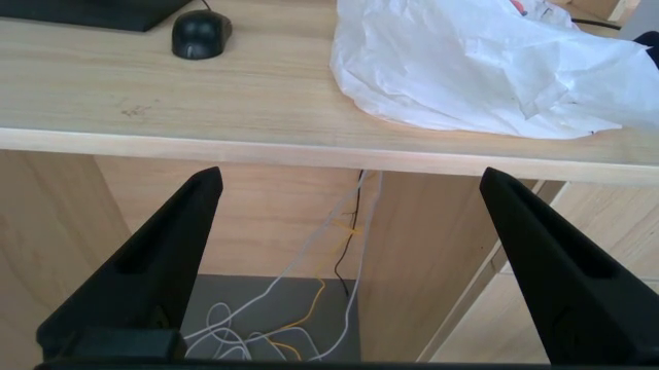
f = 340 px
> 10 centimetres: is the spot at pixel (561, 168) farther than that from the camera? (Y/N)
Y
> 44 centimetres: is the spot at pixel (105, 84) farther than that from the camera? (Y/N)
N
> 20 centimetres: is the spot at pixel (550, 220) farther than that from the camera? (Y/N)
N
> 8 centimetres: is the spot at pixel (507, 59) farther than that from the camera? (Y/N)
Y
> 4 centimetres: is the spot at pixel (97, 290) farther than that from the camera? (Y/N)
Y
